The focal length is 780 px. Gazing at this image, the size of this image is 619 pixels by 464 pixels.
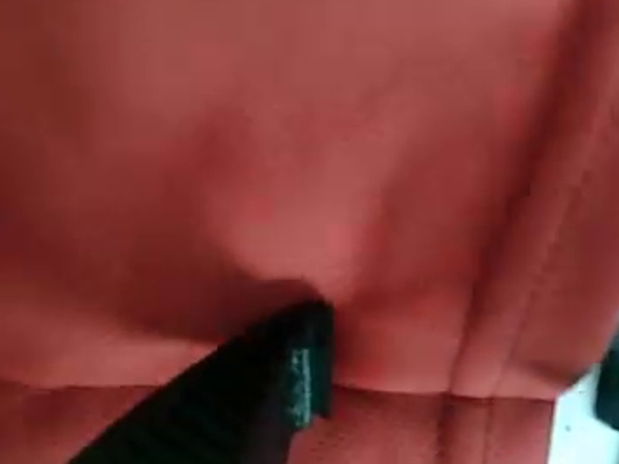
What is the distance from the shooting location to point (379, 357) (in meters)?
0.135

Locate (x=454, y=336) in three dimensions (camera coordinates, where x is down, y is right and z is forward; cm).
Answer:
(1.8, 2.5, 13.2)

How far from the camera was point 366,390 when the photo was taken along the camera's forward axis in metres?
0.138

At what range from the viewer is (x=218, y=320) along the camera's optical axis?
0.130 m

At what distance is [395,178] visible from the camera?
0.393ft

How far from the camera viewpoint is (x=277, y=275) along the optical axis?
127 mm

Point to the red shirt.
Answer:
(233, 66)

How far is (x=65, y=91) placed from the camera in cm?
10.7

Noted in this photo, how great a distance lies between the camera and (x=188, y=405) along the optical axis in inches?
4.09

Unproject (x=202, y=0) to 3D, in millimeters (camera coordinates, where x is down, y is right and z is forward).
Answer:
(-30, -14, 103)

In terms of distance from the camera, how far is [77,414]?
0.134 metres
